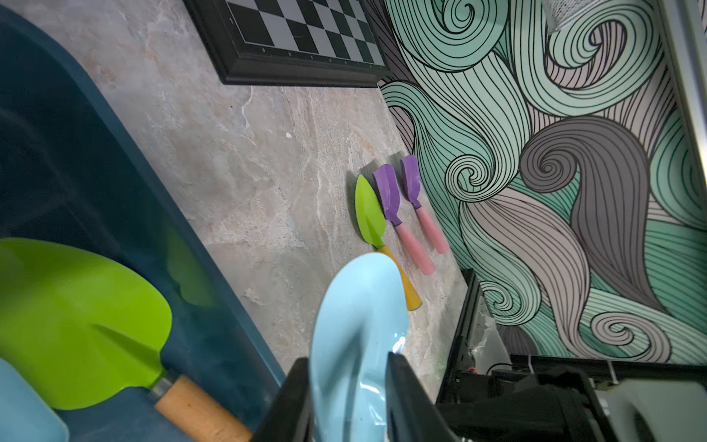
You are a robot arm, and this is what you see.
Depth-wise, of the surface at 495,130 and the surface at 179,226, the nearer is the surface at 179,226.
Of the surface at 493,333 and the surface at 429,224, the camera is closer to the surface at 429,224.
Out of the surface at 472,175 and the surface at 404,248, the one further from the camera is the surface at 472,175.
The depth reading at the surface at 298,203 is 30.5 cm.
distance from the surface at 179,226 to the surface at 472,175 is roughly 59.8 cm
